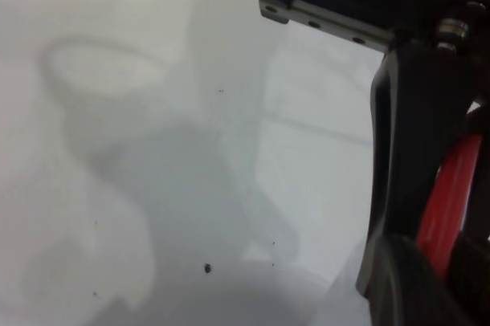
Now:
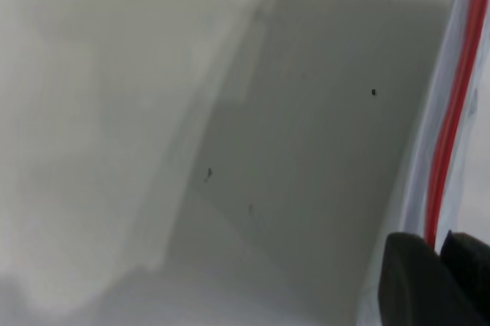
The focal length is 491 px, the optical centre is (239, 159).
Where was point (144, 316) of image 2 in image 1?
out of view
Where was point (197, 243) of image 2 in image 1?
out of view
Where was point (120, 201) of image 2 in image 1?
out of view
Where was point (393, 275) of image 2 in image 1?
on the gripper
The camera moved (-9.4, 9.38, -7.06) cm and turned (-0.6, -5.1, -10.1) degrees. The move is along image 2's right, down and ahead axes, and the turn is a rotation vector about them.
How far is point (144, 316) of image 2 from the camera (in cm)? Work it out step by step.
Match in image 1: out of view, so can't triangulate
Depth ≈ 21.6 cm
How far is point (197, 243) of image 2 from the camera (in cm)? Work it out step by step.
Match in image 1: out of view, so can't triangulate
Depth ≈ 23.6 cm
